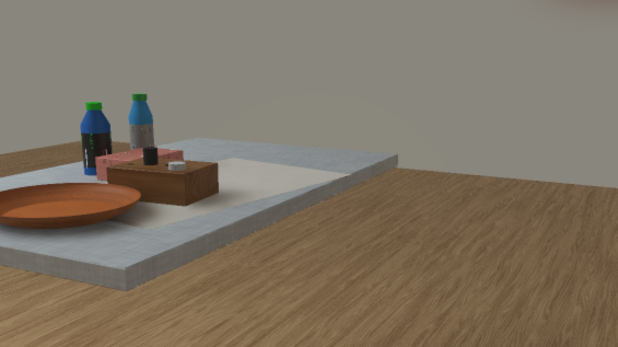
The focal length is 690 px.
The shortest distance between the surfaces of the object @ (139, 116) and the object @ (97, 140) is 2in.
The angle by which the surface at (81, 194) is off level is 29 degrees.
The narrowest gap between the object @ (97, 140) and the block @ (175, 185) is 6in.
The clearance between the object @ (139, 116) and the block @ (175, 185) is 8in.
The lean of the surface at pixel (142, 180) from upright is 0 degrees.
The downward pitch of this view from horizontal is 11 degrees.
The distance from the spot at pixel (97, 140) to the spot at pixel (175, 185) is 12in.
